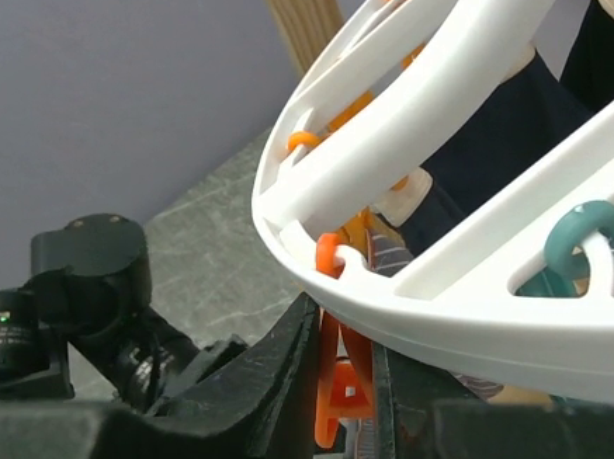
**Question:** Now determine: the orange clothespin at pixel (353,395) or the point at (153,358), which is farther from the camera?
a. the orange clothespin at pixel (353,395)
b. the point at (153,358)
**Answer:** b

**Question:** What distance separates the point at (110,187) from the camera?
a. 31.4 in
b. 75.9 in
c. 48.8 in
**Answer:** a

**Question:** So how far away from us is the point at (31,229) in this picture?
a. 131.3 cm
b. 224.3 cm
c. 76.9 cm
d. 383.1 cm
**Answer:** c

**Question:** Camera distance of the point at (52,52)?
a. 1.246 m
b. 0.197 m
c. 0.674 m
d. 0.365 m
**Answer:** c

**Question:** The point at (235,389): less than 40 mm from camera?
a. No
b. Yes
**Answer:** a

